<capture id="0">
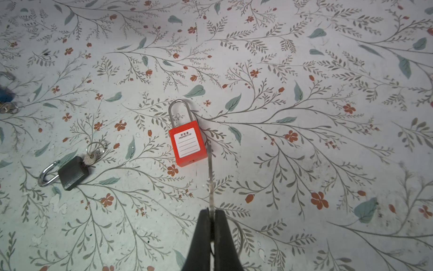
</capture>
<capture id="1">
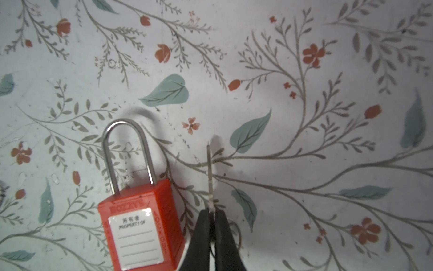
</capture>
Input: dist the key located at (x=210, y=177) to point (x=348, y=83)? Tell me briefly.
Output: Roughly 102 millimetres in a straight line.
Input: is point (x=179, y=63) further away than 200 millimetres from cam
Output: no
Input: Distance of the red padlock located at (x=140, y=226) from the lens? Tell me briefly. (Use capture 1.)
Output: Depth: 92 millimetres.
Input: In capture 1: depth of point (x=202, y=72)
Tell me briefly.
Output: Approximately 103 millimetres.
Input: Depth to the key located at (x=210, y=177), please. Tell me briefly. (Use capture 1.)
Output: Roughly 104 millimetres from the viewpoint.
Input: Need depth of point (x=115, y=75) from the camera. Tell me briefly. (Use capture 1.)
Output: Depth: 108 millimetres.
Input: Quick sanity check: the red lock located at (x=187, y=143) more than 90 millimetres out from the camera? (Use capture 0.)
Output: yes
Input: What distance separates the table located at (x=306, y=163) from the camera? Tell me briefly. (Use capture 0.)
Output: Somewhere near 203 millimetres.
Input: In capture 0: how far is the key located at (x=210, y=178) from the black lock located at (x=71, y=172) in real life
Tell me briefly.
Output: Estimated: 181 millimetres.
